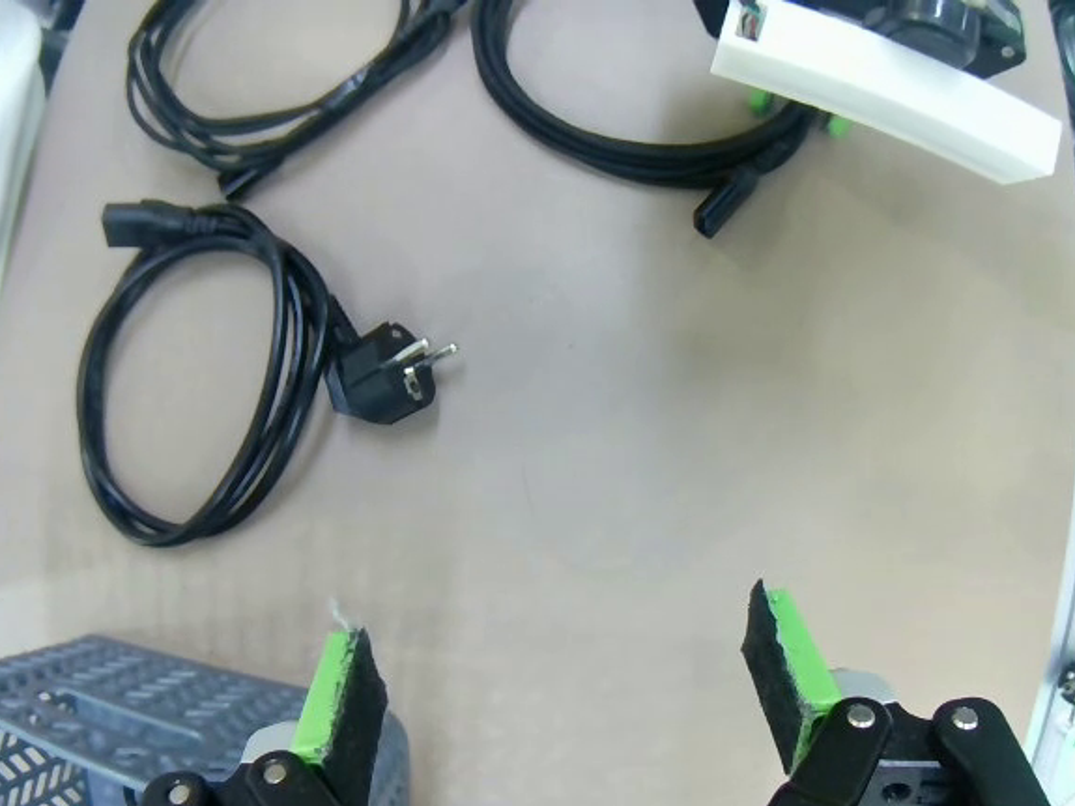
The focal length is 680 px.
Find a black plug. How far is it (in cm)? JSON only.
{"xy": [378, 374], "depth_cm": 25.3}
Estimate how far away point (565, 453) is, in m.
0.280
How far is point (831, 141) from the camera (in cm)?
27.1
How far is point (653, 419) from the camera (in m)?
0.278
